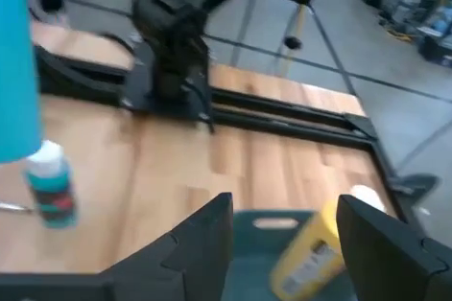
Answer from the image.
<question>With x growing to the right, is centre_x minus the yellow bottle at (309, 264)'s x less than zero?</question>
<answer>yes</answer>
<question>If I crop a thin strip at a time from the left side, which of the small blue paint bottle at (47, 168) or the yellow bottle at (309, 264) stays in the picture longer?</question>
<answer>the yellow bottle</answer>
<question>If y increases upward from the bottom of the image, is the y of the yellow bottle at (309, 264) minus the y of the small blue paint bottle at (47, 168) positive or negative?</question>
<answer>negative</answer>
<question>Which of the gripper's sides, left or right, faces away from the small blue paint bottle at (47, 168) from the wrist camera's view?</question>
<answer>right</answer>
